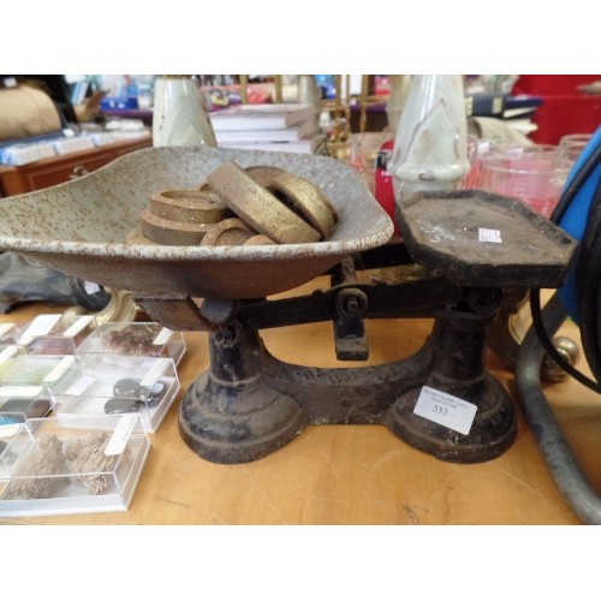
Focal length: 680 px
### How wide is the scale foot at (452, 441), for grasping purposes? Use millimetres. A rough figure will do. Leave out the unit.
89

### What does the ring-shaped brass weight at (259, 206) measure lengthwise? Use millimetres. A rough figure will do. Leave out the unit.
80

